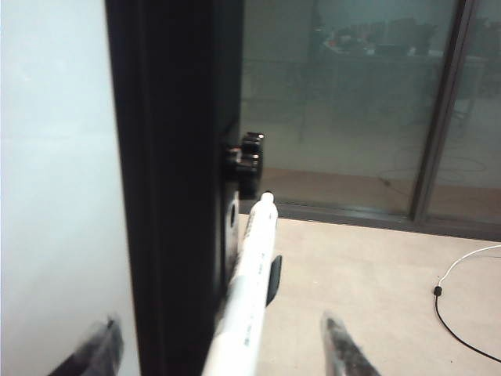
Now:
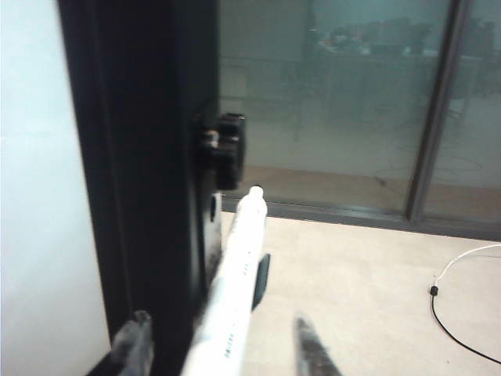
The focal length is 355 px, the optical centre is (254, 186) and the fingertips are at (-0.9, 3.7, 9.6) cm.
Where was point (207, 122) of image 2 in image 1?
[231, 141]
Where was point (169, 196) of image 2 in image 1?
[198, 206]
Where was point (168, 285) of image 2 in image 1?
[194, 284]
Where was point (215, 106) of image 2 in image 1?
[237, 125]
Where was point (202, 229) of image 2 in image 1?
[224, 234]
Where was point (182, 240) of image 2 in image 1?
[208, 244]
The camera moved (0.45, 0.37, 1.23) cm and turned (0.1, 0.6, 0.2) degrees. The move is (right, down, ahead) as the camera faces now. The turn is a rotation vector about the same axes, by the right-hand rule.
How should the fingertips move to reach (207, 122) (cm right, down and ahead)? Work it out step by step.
Same point in image 1: (231, 141)
Lens distortion: small
Without the rotation = (231, 141) rotated by (-0.1, -0.6, -0.2) degrees = (227, 142)
Shift in x = 227 - 207 = 20 px
Pixels from centre = 227 - 254 = -27 px
Depth = (focal length × move right - pixels from centre × move ahead) / shift = (355 × 0.45 - (-27) × 1.23) / 20 = (159.75 - (-33.21)) / 20 = 192.96 / 20 = 9.6 cm
Right of the camera = (x - centre x) × depth / focal length = (207 - 254) × 9.6 / 355 = -1.3 cm
Down from the camera = (y - centre y) × depth / focal length = (122 - 186) × 9.6 / 355 = -1.7 cm
Offset = (right, down, depth) - fingertips = (-1.3, -1.7, 9.6) - (-0.9, 3.7, 9.6) = (-0.4, -5.4, 0.0) cm
Would the fingertips close on that exact spot? no
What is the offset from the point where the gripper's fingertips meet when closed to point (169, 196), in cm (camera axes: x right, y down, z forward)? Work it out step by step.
Same point in image 1: (198, 206)
Lens distortion: small
Without the rotation = (198, 206) rotated by (-0.1, -0.6, -0.2) degrees = (194, 207)
Shift in x = 194 - 169 = 25 px
Pixels from centre = 194 - 254 = -60 px
Depth = (focal length × move right - pixels from centre × move ahead) / shift = (355 × 0.45 - (-60) × 1.23) / 25 = (159.75 - (-73.8)) / 25 = 233.55 / 25 = 9.3 cm
Right of the camera = (x - centre x) × depth / focal length = (169 - 254) × 9.3 / 355 = -2.2 cm
Down from the camera = (y - centre y) × depth / focal length = (196 - 186) × 9.3 / 355 = 0.3 cm
Offset = (right, down, depth) - fingertips = (-2.2, 0.3, 9.3) - (-0.9, 3.7, 9.6) = (-1.3, -3.4, -0.3) cm
Would the fingertips close on that exact spot? no
